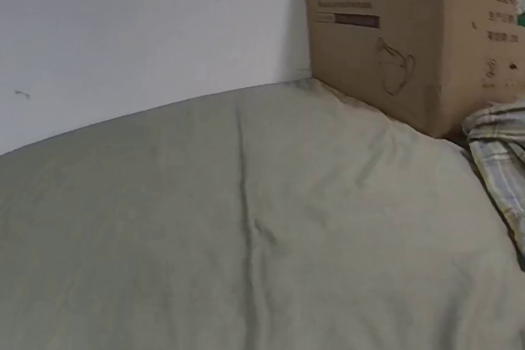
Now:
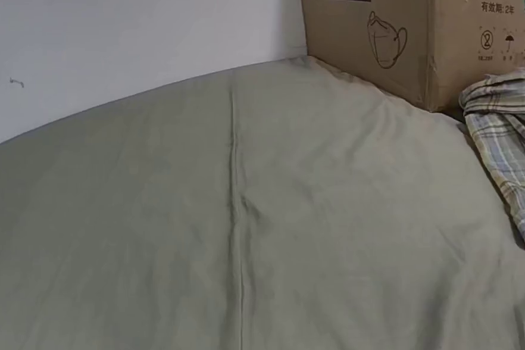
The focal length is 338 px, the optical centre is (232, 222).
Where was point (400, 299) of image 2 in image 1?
[413, 323]
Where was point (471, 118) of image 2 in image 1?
[475, 145]
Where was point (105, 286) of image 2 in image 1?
[120, 306]
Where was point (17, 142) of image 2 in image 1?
[21, 154]
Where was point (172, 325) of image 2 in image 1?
[192, 348]
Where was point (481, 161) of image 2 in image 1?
[486, 187]
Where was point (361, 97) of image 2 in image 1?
[367, 122]
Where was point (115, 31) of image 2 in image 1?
[124, 47]
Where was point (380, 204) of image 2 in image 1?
[391, 230]
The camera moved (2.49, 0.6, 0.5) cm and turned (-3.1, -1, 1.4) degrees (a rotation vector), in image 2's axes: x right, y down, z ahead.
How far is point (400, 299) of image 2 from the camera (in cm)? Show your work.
Same point in image 1: (413, 323)
Lens distortion: too large to triangulate
Estimated depth: about 26.2 cm
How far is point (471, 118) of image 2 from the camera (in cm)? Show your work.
Same point in image 1: (475, 145)
Lens distortion: too large to triangulate
Estimated depth: about 45.4 cm
